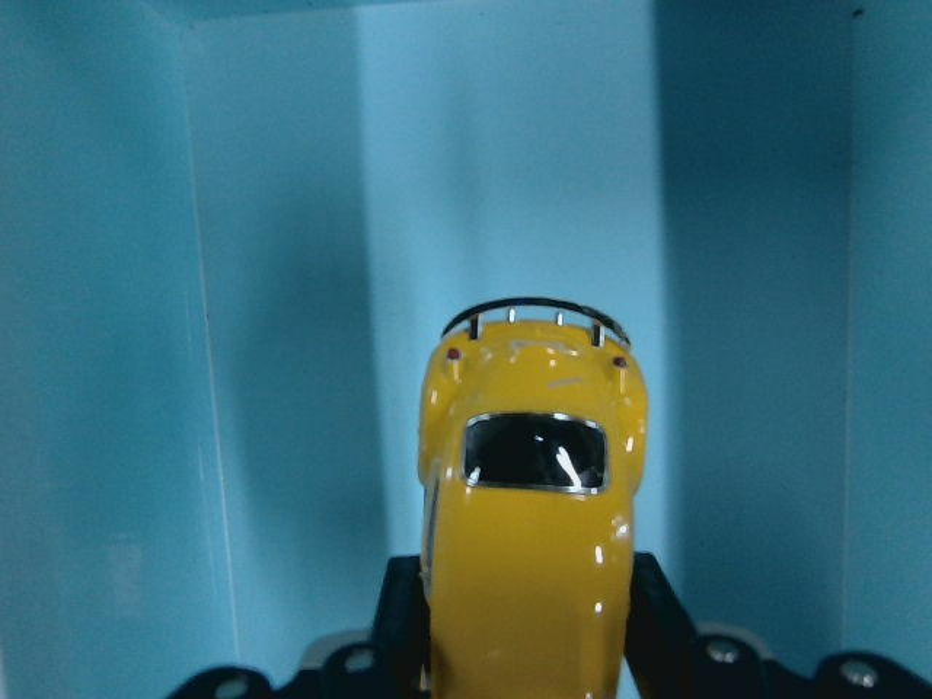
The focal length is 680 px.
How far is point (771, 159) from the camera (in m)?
0.217
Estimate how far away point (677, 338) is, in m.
0.226
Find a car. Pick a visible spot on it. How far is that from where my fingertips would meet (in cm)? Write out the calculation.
Where the fingertips would meet: pixel (519, 595), depth ≈ 16.0 cm
Car: pixel (532, 447), depth ≈ 12.6 cm
Forward = object depth − fingertip depth = 12.6 − 16.0 = -3.4 cm
Right of the fingertips ≈ 0.0 cm
Down from the fingertips ≈ -4.0 cm
Straight-line distance = √(forward² + right² + down²) = √((-3.4)² + 0.0² + (-4.0)²) = 5.2 cm
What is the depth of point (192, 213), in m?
0.229
